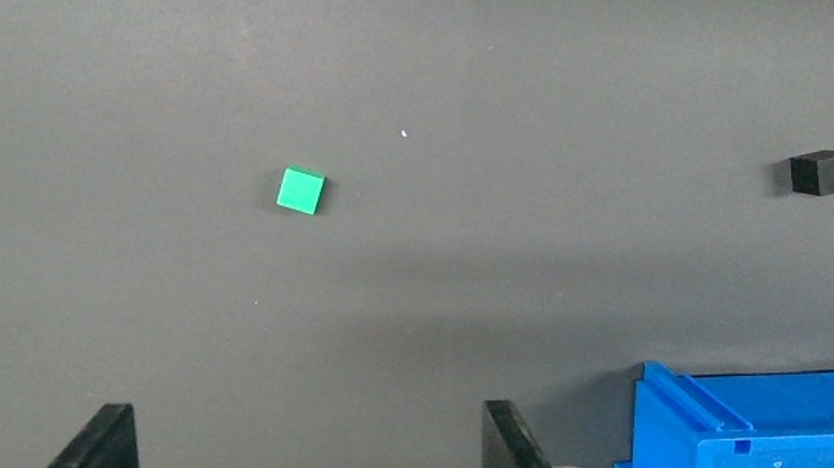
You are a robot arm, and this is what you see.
Operator: Width of the green cube please. Answer in mm. Just the number.
Robot: 40
Operator: Depth of the green cube from the viewer (mm)? Just the number.
Robot: 574
